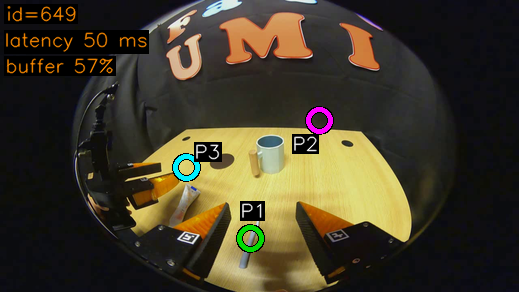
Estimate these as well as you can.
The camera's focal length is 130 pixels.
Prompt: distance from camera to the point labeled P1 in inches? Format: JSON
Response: {"result_in": 8.1}

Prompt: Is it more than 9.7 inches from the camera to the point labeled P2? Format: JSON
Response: {"result": true}

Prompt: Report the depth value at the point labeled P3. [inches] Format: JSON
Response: {"result_in": 17.5}

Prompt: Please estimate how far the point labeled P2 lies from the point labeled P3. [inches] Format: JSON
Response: {"result_in": 24.7}

